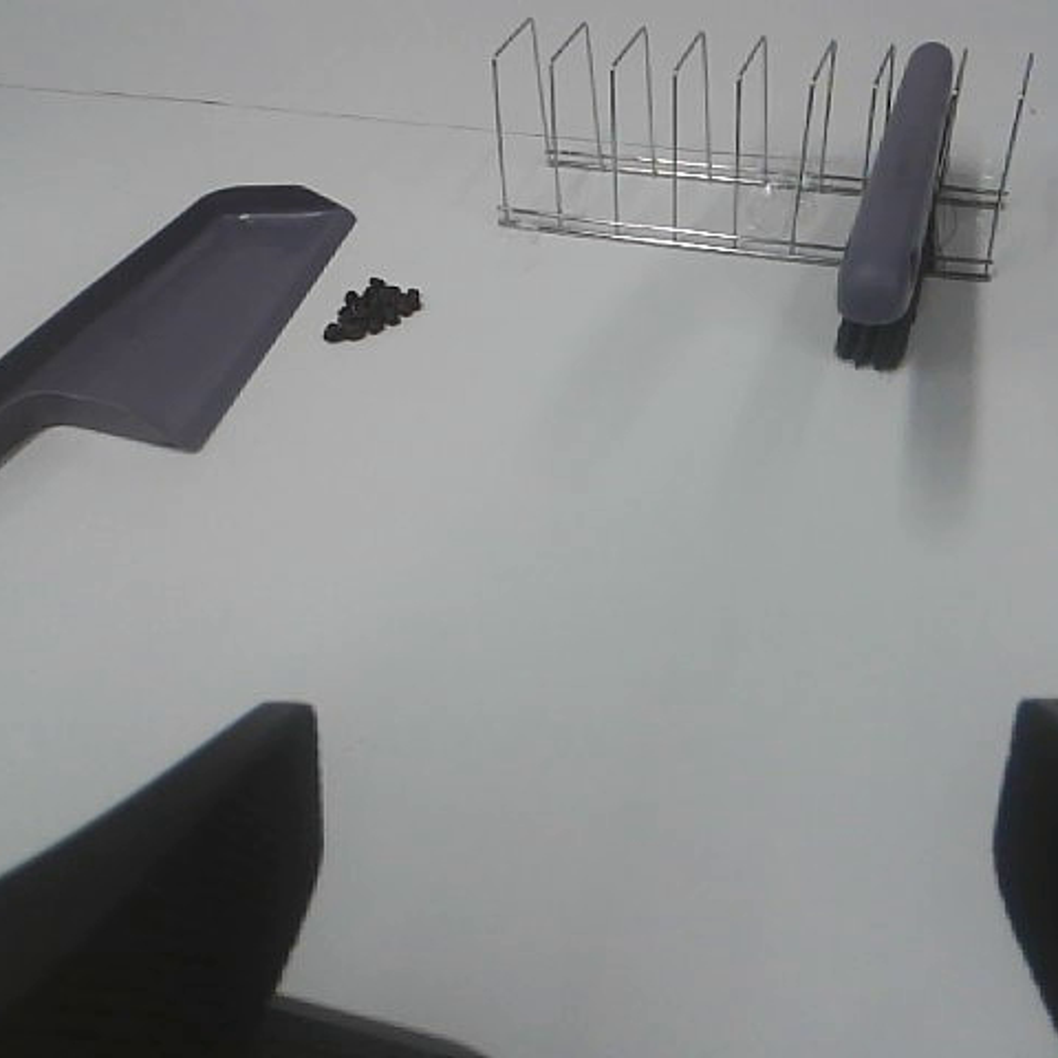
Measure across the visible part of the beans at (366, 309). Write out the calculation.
Actual span ≈ 5.5 cm
Edge pixels: (324, 328), (413, 289)
Span in pixels = √((413 - 324)² + (328 - 289)²) = 97 px
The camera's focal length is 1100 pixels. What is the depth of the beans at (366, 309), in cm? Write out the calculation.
Distance from the camera = focal length · actual span / span in pixels = 1100 · 5.5 / 97 = 62.4 cm
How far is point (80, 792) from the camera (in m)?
0.409
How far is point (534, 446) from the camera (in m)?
0.537
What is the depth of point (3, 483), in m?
0.525
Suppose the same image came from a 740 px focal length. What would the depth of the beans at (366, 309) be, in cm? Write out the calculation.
Distance from the camera = focal length · actual span / span in pixels = 740 · 5.5 / 97 = 42.0 cm
